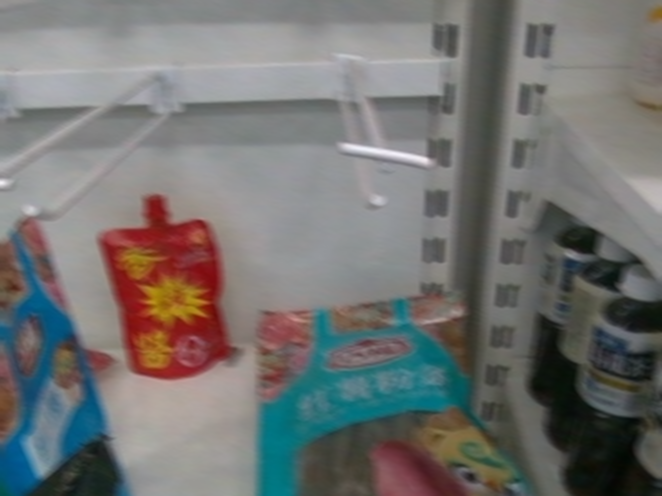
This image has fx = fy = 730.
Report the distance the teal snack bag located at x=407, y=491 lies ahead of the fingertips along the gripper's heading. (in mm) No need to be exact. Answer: 274 mm
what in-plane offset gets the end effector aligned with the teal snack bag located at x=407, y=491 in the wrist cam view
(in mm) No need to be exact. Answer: right by 37 mm, down by 277 mm
